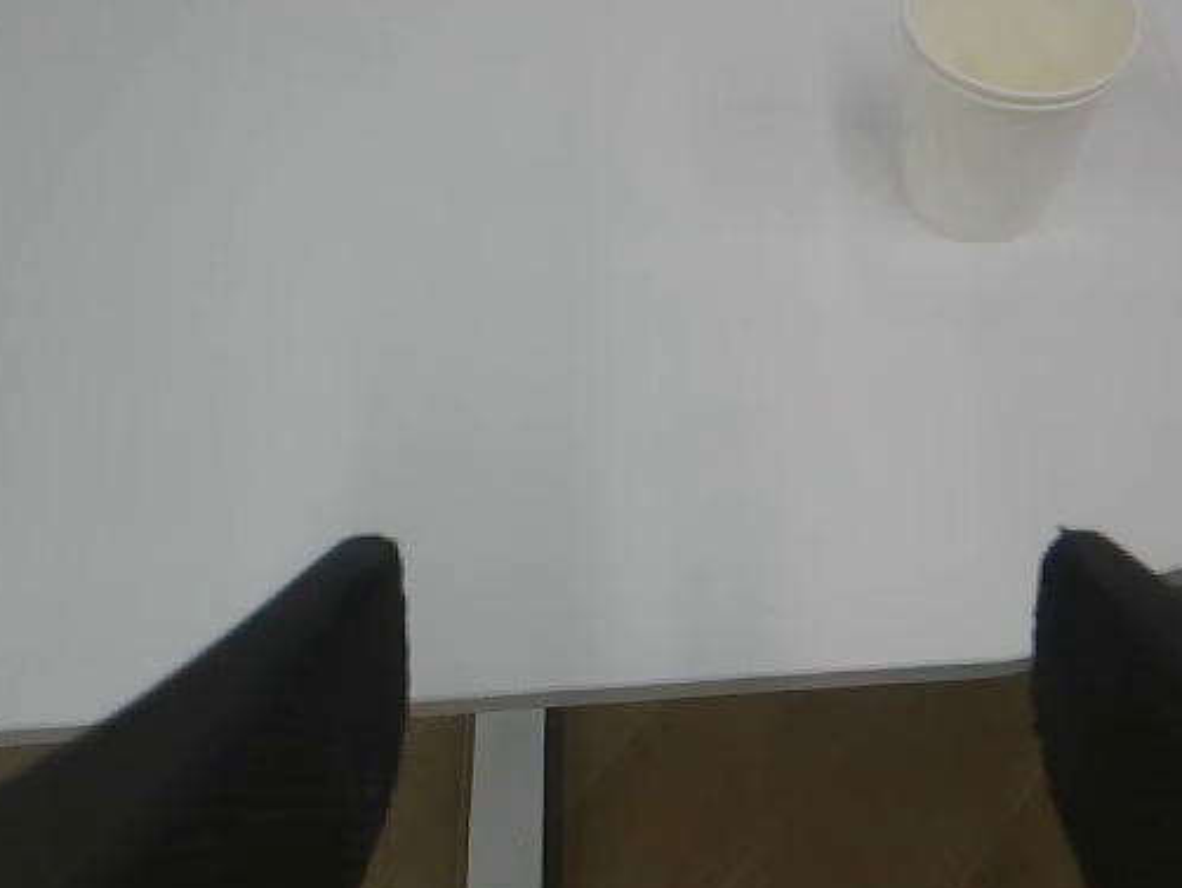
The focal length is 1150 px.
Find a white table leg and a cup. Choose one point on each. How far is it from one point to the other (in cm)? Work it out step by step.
White table leg: pixel (507, 738), depth ≈ 102.8 cm
Cup: pixel (1020, 24), depth ≈ 40.7 cm
Gap across the image ≈ 55.2 cm
Depth gap = 102.8 − 40.7 = 62.1 cm
Total distance = √(gap across the image² + depth gap²) = √(55.2² + 62.1²) = 83.1 cm
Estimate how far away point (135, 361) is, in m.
0.414
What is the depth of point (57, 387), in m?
0.410
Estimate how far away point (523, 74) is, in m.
0.484
